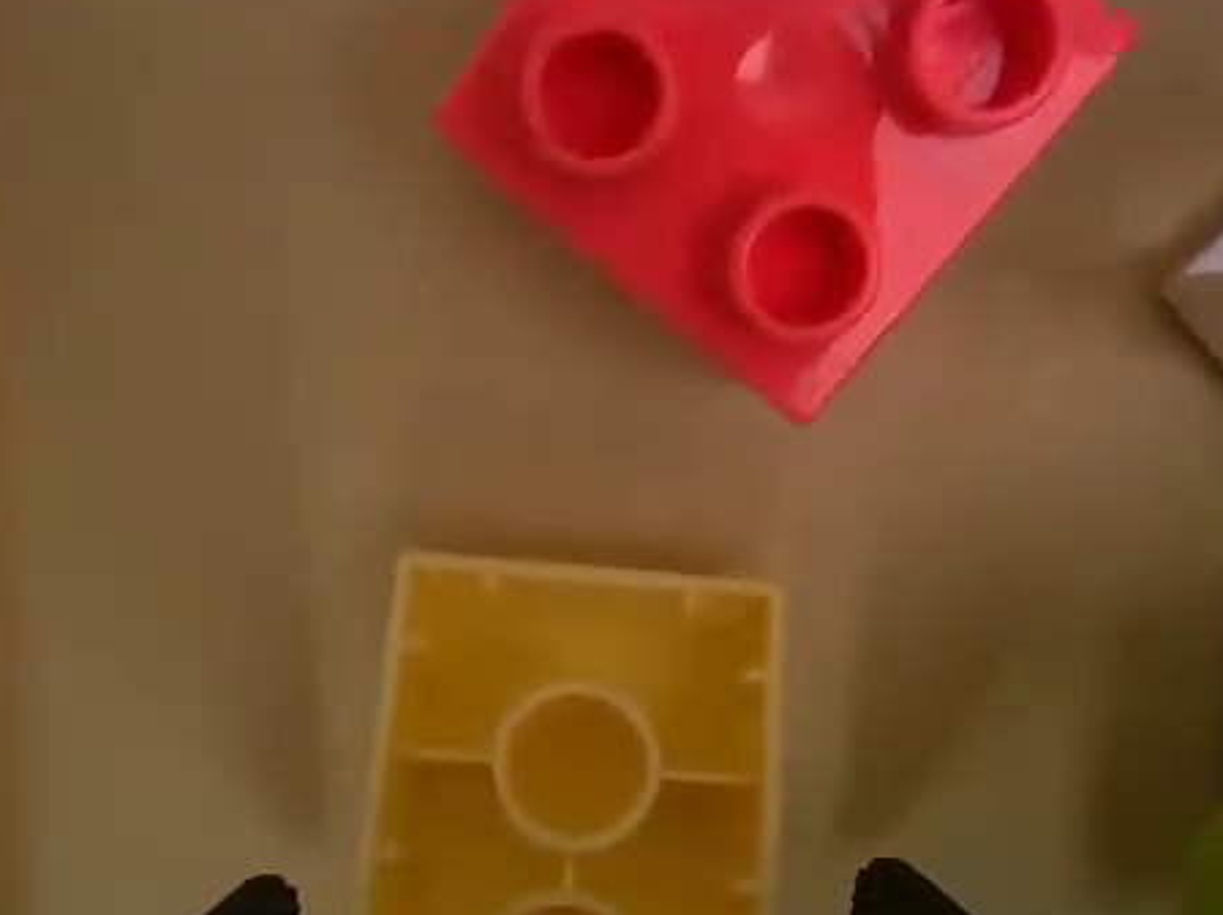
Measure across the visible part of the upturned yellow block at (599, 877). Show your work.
Real size ≈ 3.2 cm
Edges: (367, 869), (767, 883)
Size in the image = √((767 − 367)² + (883 − 869)²) = 400 px
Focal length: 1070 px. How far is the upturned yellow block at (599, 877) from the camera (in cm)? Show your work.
Distance = focal length × real size ÷ size in the image = 1070 × 3.2 ÷ 400 = 8.6 cm
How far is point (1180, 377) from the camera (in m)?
0.092
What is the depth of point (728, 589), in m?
0.091
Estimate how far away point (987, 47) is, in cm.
6.7
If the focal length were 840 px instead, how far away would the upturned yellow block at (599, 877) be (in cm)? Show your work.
Distance = focal length × real size ÷ size in the image = 840 × 3.2 ÷ 400 = 6.7 cm
